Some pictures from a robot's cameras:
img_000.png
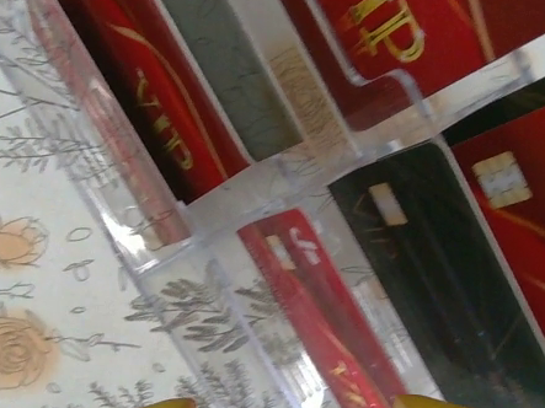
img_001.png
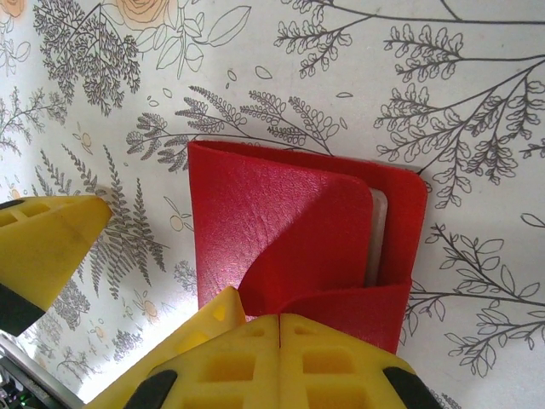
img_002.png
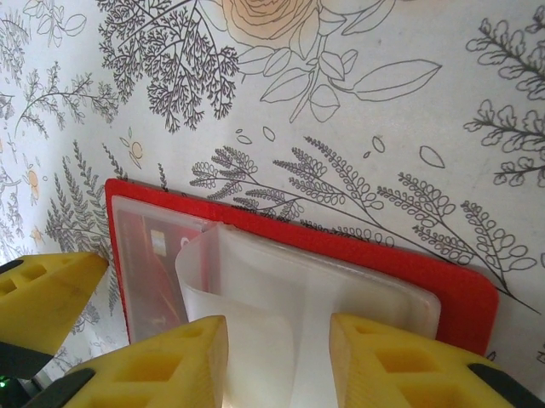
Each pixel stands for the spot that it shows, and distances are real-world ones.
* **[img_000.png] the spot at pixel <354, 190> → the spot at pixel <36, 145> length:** 116mm
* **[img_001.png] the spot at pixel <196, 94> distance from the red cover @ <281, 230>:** 63mm
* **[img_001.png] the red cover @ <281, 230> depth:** 105mm
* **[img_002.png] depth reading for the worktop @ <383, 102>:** 82mm
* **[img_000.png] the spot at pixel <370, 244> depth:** 130mm
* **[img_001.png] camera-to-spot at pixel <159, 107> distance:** 140mm
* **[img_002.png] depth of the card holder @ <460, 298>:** 80mm
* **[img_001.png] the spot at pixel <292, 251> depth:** 105mm
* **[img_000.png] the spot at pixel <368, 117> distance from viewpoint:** 110mm
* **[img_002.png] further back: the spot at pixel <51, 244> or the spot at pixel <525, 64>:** The spot at pixel <51, 244>
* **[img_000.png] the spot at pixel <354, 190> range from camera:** 124mm
